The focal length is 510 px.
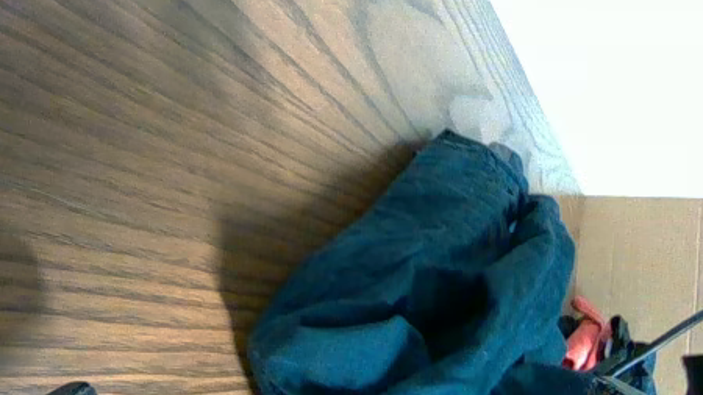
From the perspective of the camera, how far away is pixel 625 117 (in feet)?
1.931

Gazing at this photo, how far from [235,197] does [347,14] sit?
3.95 inches

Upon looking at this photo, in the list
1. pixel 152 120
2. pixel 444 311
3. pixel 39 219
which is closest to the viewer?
pixel 39 219

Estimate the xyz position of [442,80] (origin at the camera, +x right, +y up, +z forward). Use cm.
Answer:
(5.5, 7.0, 31.2)

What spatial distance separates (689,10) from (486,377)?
33.7cm

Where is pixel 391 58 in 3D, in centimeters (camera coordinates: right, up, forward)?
(1.9, 6.7, 25.2)

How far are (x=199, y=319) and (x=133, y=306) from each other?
0.079ft

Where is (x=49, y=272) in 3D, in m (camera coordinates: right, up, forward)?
(-0.067, -0.017, 0.110)

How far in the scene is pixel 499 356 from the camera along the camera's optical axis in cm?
20.5

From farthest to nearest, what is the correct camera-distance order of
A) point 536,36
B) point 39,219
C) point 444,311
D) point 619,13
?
point 536,36, point 619,13, point 444,311, point 39,219

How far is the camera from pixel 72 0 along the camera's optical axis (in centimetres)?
11.5

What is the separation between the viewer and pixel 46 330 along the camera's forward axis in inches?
4.31

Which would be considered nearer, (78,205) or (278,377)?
(78,205)

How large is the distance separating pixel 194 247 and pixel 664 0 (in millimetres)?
385

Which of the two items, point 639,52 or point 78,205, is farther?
point 639,52

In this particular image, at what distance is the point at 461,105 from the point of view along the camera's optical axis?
1.134ft

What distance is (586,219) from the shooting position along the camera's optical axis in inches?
35.71

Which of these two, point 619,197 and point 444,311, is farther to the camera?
point 619,197

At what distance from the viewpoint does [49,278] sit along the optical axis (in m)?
0.110

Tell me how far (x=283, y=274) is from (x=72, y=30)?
10.2cm

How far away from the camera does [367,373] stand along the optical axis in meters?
0.170

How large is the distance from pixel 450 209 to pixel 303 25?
0.101 m

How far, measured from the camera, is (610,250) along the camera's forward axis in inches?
34.30
